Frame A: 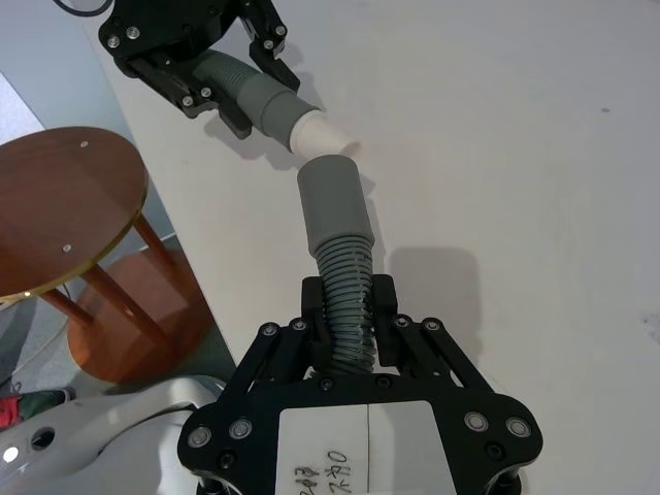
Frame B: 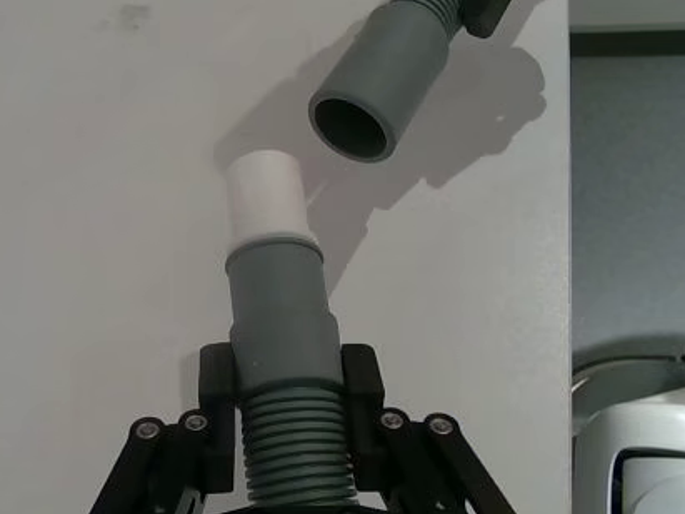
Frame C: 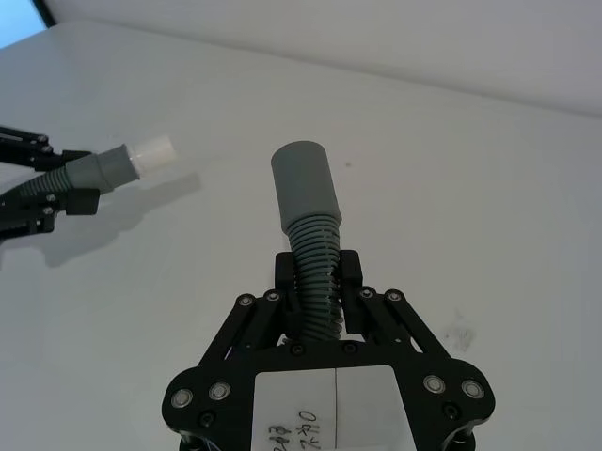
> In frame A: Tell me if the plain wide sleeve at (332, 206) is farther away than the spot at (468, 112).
No.
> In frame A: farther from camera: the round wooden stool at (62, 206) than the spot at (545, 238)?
Yes.
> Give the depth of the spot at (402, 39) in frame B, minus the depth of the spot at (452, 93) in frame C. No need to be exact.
-6in.
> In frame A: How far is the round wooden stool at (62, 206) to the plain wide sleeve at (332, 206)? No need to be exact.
27in.
